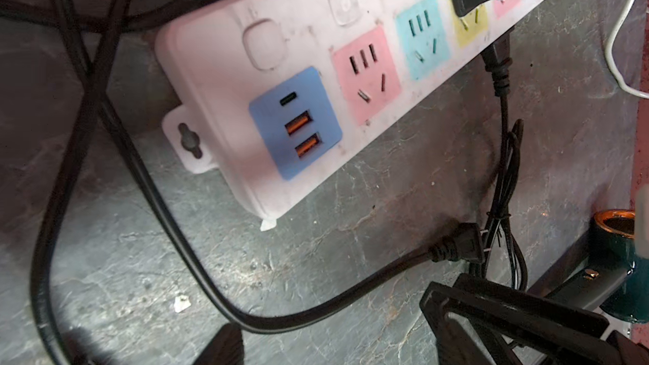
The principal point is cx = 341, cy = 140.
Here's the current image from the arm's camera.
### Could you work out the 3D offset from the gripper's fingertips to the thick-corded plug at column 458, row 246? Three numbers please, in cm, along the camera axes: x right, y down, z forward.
(8.5, 1.9, 15.3)

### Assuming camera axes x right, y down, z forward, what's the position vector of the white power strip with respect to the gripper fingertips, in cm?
(-1.6, -8.0, 4.3)

